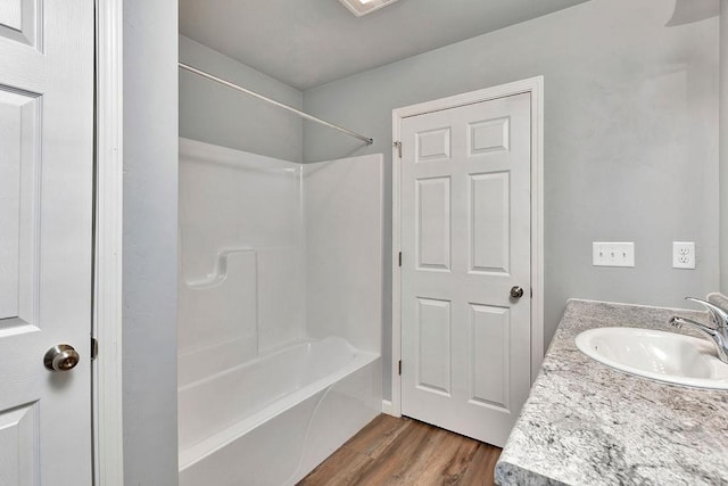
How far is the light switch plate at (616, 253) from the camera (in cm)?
171.9
